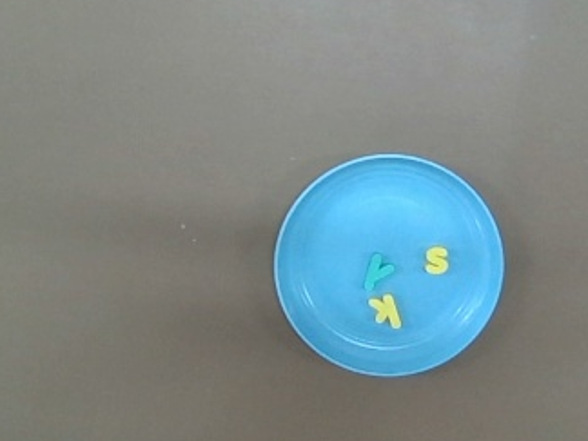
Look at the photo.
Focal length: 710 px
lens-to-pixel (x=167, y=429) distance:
26.7 inches
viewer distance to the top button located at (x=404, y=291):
not visible
